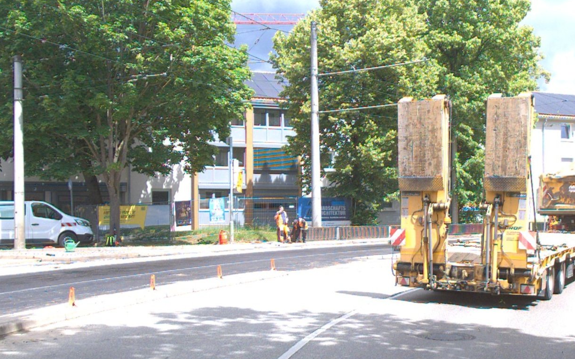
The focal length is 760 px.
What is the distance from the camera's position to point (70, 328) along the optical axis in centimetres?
1014

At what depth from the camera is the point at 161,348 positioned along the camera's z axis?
8706 mm

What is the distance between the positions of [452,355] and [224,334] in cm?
290

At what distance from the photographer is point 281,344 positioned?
8.91 meters

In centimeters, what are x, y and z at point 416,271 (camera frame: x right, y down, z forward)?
(226, 153, 1312)

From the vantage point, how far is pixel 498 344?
29.7ft

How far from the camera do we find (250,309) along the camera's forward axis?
12105 mm

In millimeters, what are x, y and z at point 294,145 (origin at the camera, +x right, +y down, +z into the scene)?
(399, -1739, 41701)

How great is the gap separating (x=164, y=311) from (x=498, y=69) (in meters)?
36.8

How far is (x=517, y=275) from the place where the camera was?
1222 cm

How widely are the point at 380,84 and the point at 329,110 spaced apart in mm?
5403

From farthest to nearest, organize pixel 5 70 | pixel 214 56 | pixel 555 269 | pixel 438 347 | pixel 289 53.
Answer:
1. pixel 289 53
2. pixel 5 70
3. pixel 214 56
4. pixel 555 269
5. pixel 438 347

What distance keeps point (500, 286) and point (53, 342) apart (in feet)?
23.3

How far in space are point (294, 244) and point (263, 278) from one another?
50.9 feet

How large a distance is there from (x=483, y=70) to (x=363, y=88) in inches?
319

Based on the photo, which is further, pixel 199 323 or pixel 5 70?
pixel 5 70

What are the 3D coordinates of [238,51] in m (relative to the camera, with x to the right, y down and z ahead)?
(-2.13, -5.29, 33.49)

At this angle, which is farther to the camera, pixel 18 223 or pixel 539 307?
pixel 18 223

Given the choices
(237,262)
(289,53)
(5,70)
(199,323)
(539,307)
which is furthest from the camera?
(289,53)

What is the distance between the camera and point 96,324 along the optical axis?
10379 mm

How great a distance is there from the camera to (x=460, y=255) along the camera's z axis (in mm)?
13285

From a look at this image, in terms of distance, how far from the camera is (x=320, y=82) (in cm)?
4143

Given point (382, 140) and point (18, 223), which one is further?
point (382, 140)
